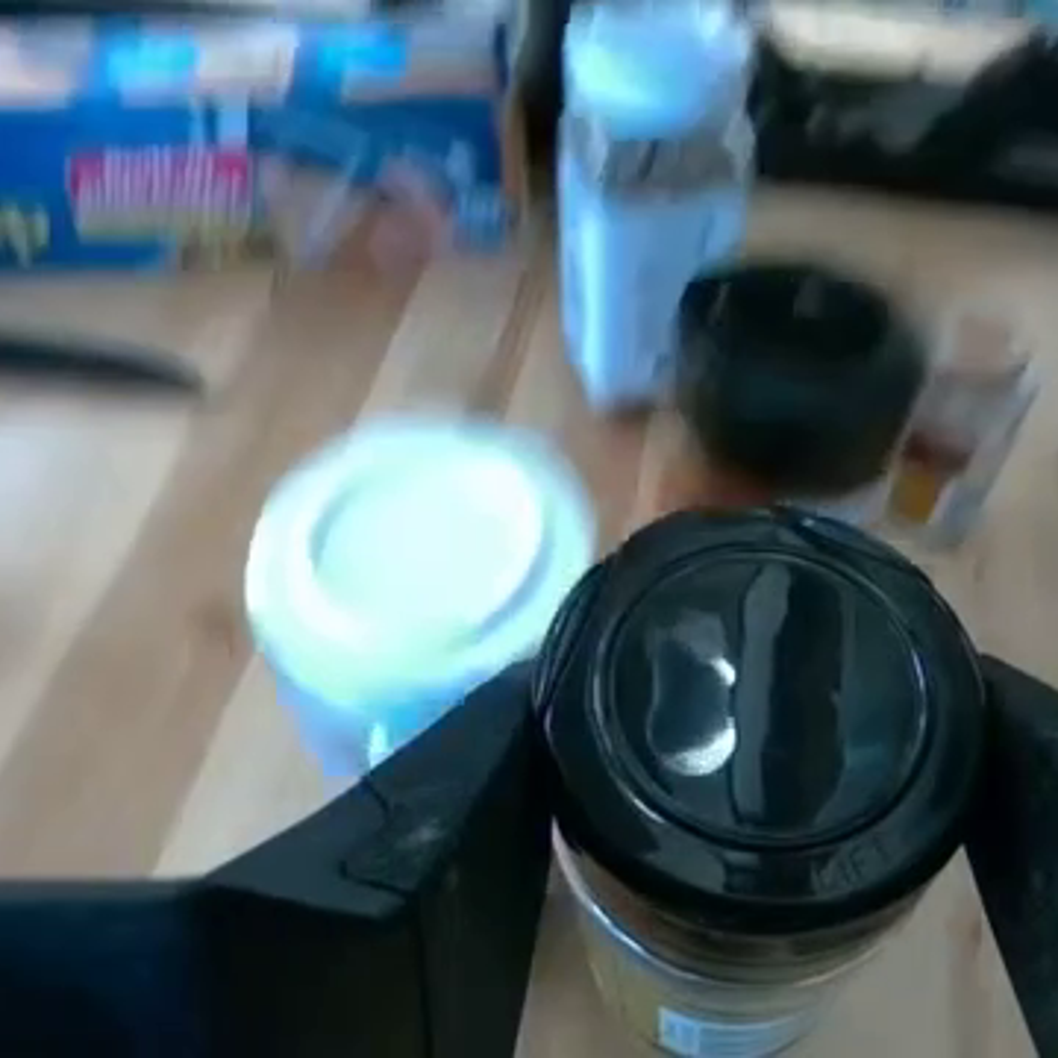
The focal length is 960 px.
Mirror the photo across its vertical centre line. From the white-lidded jar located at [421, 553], which way is the black lid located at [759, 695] now, right or left?
Answer: left
If the arm is centered on the white-lidded jar and needs to be centered on the black lid, does it move right or left in the camera view?
Answer: right
